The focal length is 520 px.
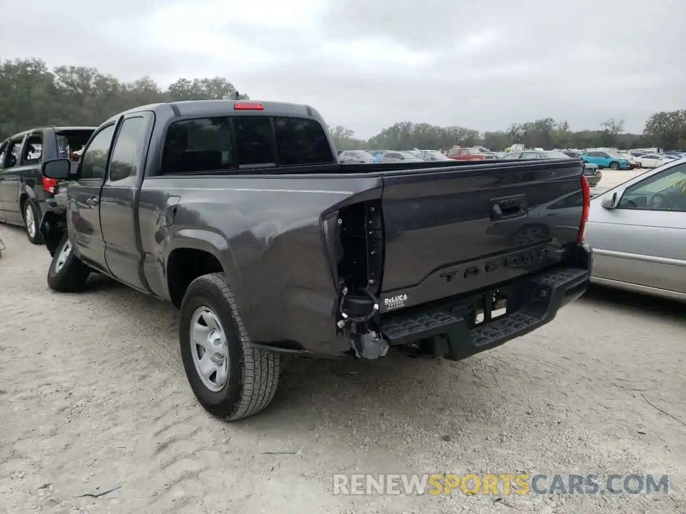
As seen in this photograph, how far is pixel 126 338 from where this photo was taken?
14.7 feet

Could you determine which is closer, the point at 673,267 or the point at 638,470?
the point at 638,470

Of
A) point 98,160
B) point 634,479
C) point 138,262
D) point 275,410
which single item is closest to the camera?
point 634,479

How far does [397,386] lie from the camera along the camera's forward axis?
11.6 ft

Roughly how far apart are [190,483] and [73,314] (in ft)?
10.7

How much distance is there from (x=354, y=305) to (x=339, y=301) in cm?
7

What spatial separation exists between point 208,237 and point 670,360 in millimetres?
3584

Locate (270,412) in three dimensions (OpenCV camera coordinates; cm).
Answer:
(-45, 97, 321)

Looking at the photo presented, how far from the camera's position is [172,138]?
3.78m

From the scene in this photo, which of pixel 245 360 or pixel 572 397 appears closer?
pixel 245 360

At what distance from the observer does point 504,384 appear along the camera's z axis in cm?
359

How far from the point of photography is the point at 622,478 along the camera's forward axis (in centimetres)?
255

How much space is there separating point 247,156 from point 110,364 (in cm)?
193

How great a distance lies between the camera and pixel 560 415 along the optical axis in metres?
3.16

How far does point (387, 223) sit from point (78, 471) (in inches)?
79.3

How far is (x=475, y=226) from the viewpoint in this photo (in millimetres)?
2635

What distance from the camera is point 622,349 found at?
4219 mm

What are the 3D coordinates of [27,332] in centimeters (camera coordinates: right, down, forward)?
(-279, 67, 457)

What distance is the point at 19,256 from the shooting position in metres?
7.92

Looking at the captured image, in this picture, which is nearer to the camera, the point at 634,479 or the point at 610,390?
the point at 634,479

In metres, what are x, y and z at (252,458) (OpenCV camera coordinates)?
(-0.48, 1.07, 2.75)

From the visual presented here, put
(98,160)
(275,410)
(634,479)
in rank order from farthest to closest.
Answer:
1. (98,160)
2. (275,410)
3. (634,479)

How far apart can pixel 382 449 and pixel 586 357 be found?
2.11 meters
